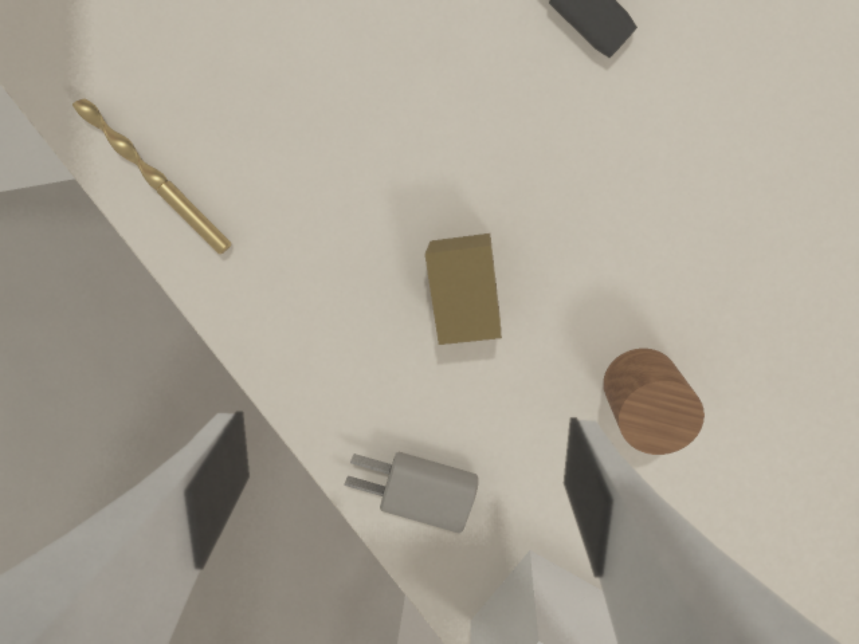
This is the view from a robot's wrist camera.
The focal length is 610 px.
Measured sideways from the fingers, the position of the USB stick is 6.3 cm to the right.
Moving straight along its axis, the tool tip reaches the level of the plug after 12.7 cm.
The side of the gripper that the drill bit is on is the left.
In gripper coordinates, the offset from the fingertips to the surface at 510,167 is 3.5 cm to the right, 4.2 cm up and 14.2 cm forward.
For alignment with the cylinder, the direction of travel is right.
In the gripper's forward direction, the gap from the tips to the surface at 263,106 measures 14.9 cm.
The lateral move that lines the hand up with the surface at 263,106 is 6.3 cm to the left.
The straight-line distance between the gripper tips and the block at pixel 463,289 is 11.9 cm.
